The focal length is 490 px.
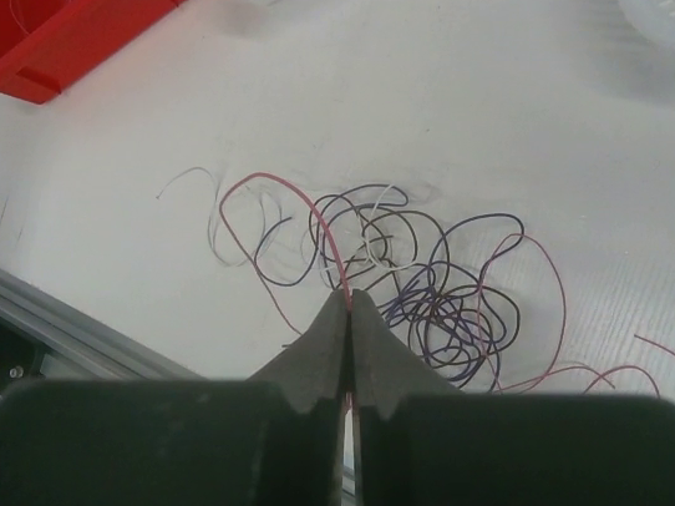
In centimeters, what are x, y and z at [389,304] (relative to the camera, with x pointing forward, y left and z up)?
(37.7, -4.0, -4.0)

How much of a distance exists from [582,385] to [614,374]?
0.070 ft

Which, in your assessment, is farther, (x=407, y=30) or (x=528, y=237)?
(x=407, y=30)

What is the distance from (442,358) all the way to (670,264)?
6.41 inches

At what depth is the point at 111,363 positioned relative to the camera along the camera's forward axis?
487 millimetres

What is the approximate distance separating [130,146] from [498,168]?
1.215ft

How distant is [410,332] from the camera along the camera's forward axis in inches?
14.45

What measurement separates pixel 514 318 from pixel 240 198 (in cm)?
25.6

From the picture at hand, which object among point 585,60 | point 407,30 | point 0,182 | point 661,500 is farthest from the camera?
point 0,182

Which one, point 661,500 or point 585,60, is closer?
point 661,500

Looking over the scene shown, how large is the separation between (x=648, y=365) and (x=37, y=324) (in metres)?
0.572

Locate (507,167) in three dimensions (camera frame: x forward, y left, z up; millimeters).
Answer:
(353, -125, 63)

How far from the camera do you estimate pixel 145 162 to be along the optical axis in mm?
496

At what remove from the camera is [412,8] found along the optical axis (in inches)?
15.61

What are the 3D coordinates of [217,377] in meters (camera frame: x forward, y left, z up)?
(0.436, 0.107, -0.110)

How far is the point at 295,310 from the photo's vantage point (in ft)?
1.347

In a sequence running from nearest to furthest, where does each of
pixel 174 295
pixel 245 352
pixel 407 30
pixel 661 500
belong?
pixel 661 500 → pixel 407 30 → pixel 245 352 → pixel 174 295

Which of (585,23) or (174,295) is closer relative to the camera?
(585,23)

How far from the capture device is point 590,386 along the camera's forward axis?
0.317 metres

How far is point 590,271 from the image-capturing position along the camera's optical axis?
324 mm

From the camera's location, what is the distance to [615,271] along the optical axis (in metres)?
0.318

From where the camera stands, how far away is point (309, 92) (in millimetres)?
427

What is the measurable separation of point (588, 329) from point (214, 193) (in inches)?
13.05
